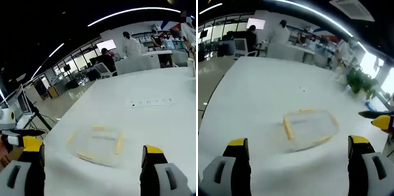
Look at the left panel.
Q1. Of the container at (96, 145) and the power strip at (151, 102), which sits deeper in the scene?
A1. The power strip

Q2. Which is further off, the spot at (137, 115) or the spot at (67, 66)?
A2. The spot at (67, 66)

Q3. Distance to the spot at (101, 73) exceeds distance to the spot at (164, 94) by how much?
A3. 76 in

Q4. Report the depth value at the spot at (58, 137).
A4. 16 in

